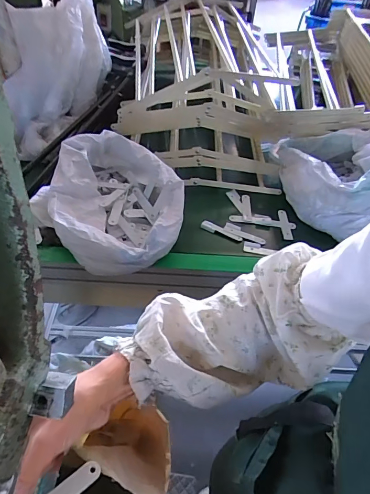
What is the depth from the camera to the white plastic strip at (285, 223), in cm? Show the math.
Opposite edges: (281, 210), (292, 240)
Real size across the view ≈ 7.6 cm
Size in the image = √((292 - 281)² + (240 - 210)²) = 32 px
Focal length ≈ 350 px
Depth = focal length · real size / size in the image = 350 · 7.6 / 32 = 83.1 cm
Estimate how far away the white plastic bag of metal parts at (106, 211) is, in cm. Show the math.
Opposite edges: (53, 174), (175, 243)
Real size across the view ≈ 29.2 cm
Size in the image = √((175 - 53)² + (243 - 174)²) = 140 px
Depth = focal length · real size / size in the image = 350 · 29.2 / 140 = 73.0 cm
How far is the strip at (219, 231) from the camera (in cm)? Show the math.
Opposite edges: (201, 223), (241, 241)
Real size across the view ≈ 9.9 cm
Size in the image = √((241 - 201)² + (241 - 223)²) = 44 px
Depth = focal length · real size / size in the image = 350 · 9.9 / 44 = 78.8 cm
